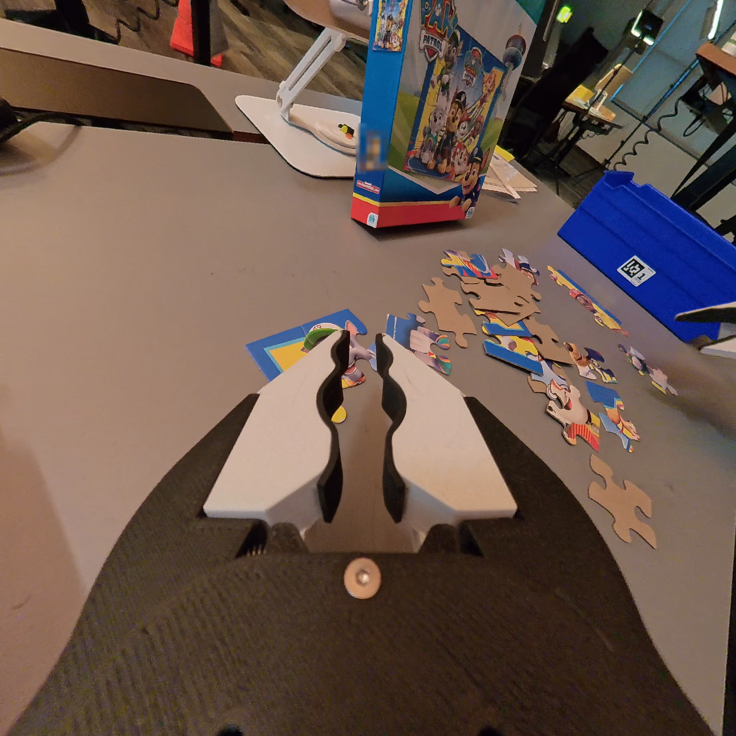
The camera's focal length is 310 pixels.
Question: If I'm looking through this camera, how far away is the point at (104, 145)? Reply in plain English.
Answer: Approximately 250mm.

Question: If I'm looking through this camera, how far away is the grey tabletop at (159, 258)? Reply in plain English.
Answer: Approximately 209mm.

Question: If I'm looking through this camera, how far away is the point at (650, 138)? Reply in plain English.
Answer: Approximately 4622mm.

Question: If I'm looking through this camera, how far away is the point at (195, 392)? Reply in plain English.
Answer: Approximately 169mm.

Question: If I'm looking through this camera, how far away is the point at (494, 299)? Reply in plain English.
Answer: Approximately 333mm.

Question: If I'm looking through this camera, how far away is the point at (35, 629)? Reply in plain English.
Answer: Approximately 106mm.

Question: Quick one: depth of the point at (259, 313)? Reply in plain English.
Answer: It's about 215mm away.

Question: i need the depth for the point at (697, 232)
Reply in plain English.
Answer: Somewhere near 550mm.

